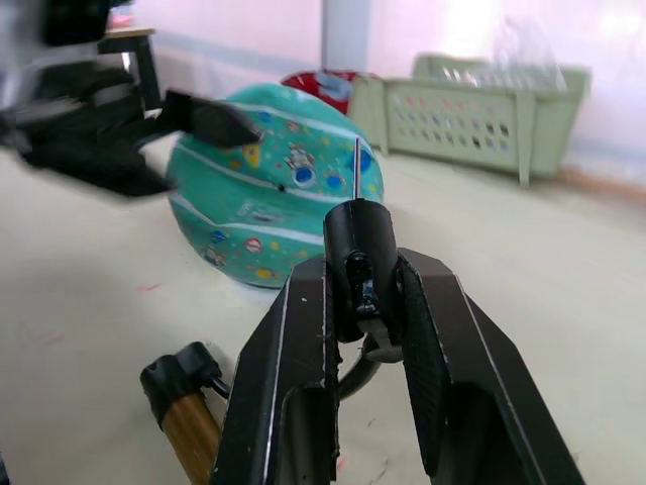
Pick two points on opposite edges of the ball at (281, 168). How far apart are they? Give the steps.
Physical size: about 15.3 cm
Opposite edges: (191, 245), (344, 115)
Size in the image = sqrt((344 - 191)^2 + (245 - 115)^2) = 201 px
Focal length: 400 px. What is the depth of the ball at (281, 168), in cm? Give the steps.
Depth = focal length * physical size / size in the image = 400 * 15.3 / 201 = 30.4 cm
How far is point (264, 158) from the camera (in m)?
0.321
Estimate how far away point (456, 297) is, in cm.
7.3
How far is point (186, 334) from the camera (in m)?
0.312
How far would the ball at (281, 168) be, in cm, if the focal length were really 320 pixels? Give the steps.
Depth = focal length * physical size / size in the image = 320 * 15.3 / 201 = 24.4 cm
